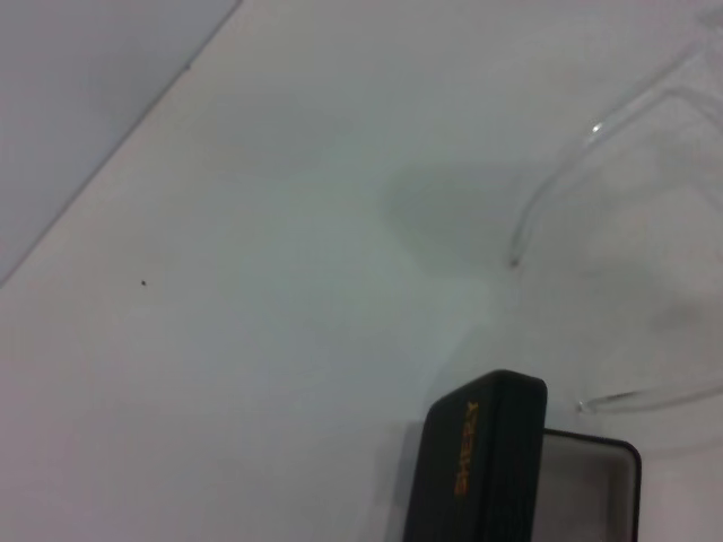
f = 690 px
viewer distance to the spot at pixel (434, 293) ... 0.320 m
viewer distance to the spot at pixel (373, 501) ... 0.281 m
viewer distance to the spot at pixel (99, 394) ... 0.321 m
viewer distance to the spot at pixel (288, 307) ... 0.327 m
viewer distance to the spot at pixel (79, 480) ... 0.303 m
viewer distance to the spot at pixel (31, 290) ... 0.354 m
